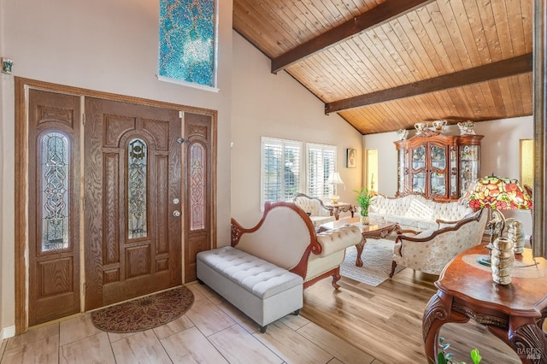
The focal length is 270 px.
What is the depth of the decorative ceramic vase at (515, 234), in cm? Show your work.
Opposite edges: (512, 218), (517, 254)
True size ~ 31.7 cm
Size in pixels = sqrt((517 - 512)**2 + (254 - 218)**2) = 36 px
Distance from the camera = focal length * true size / size in pixels = 270 * 31.7 / 36 = 237.8 cm
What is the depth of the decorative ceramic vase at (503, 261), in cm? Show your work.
Opposite edges: (504, 237), (500, 284)
True size ~ 30.8 cm
Size in pixels = sqrt((504 - 500)**2 + (284 - 237)**2) = 47 px
Distance from the camera = focal length * true size / size in pixels = 270 * 30.8 / 47 = 176.9 cm
